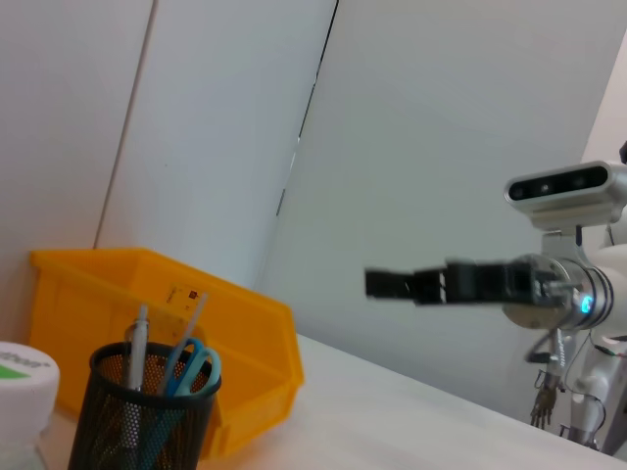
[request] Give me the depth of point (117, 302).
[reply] 46.5 cm
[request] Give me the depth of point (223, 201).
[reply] 76.4 cm
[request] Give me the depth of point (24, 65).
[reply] 44.1 cm
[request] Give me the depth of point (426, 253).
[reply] 85.2 cm
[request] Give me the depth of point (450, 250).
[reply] 84.2 cm
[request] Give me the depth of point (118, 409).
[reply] 34.6 cm
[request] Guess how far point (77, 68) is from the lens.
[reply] 48.5 cm
